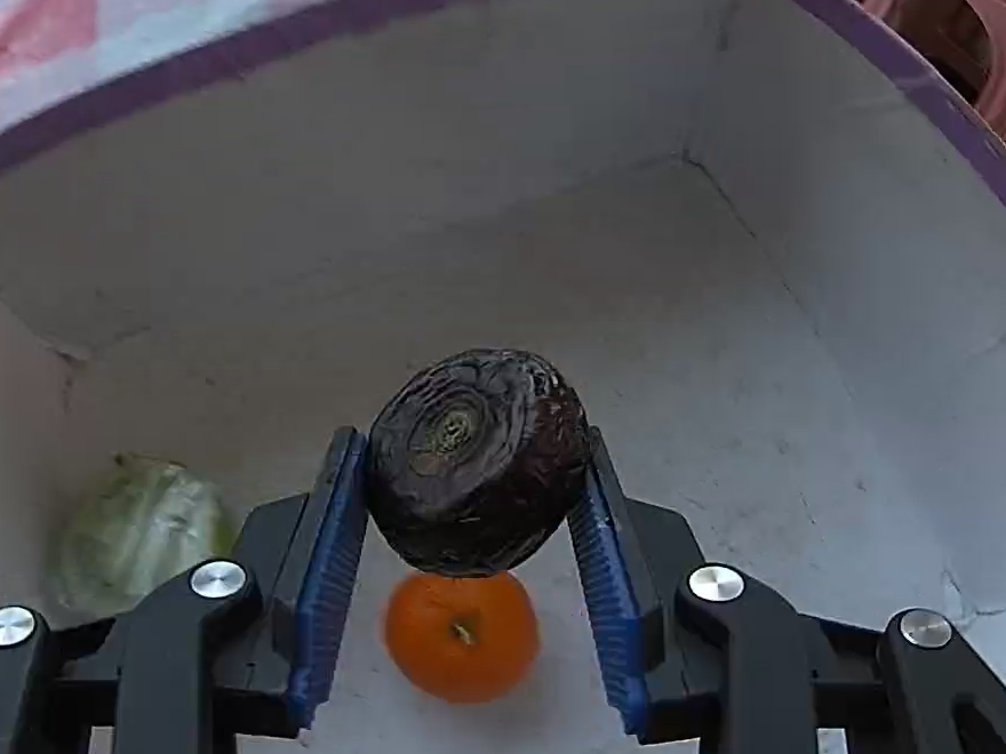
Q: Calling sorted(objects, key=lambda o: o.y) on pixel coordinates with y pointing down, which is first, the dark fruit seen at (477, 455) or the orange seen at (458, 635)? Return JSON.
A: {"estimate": "the dark fruit"}
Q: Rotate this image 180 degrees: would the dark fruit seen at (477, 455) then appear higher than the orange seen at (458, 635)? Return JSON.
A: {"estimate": "no"}
